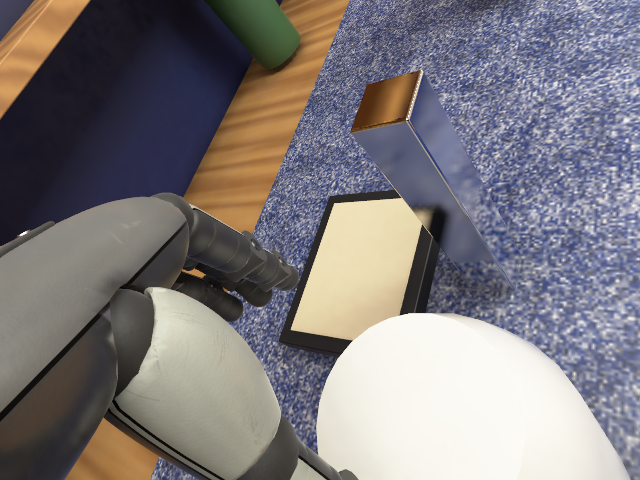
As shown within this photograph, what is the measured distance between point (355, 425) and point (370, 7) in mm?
816

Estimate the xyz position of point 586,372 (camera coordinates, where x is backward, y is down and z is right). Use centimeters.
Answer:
(-33.2, 10.1, 20.3)

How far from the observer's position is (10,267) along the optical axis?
6.5 centimetres

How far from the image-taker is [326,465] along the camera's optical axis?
0.10 m

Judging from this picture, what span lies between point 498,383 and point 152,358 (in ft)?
0.39

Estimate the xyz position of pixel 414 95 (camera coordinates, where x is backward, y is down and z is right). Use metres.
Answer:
(-0.247, -0.082, 0.054)

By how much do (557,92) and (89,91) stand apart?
72.9 centimetres

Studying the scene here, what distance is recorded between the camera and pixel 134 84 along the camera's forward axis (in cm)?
82.6

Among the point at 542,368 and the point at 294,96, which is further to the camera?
the point at 294,96

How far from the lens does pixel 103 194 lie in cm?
78.0

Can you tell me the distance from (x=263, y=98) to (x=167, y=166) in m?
0.24

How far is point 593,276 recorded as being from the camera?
14.27 inches

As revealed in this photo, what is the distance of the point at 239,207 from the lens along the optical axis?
76.4 centimetres

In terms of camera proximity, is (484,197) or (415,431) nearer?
(415,431)

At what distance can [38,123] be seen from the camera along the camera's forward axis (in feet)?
2.30

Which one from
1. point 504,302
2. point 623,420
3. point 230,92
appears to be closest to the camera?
point 623,420

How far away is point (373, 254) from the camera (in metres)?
0.48

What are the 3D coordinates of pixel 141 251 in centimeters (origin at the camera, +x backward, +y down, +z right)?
(-8.4, 0.2, -3.5)

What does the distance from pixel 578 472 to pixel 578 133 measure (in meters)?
0.38

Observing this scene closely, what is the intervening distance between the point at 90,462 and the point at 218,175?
20.77 inches

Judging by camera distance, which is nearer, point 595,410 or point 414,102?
point 414,102

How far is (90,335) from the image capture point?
0.06 metres

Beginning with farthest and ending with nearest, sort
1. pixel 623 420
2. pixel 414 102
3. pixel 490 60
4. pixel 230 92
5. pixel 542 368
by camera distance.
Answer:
pixel 230 92 → pixel 490 60 → pixel 623 420 → pixel 414 102 → pixel 542 368
